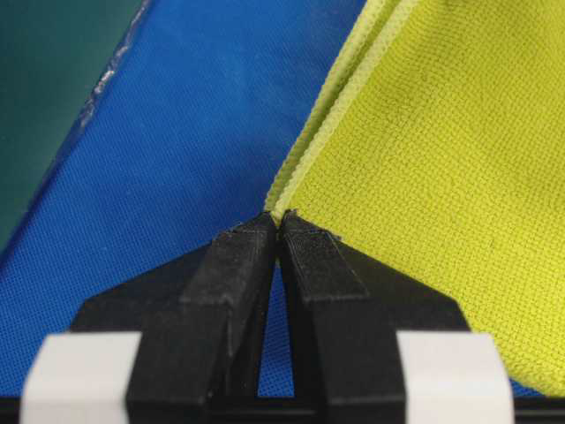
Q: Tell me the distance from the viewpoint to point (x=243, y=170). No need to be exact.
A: Depth: 8 in.
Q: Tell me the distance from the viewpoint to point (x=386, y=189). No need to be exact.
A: Depth: 7 in.
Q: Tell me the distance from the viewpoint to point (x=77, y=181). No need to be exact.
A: Depth: 8 in.
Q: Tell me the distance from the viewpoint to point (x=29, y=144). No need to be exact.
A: Depth: 8 in.
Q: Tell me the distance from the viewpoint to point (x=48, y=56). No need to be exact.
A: Depth: 8 in.
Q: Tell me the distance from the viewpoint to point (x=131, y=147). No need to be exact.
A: Depth: 8 in.
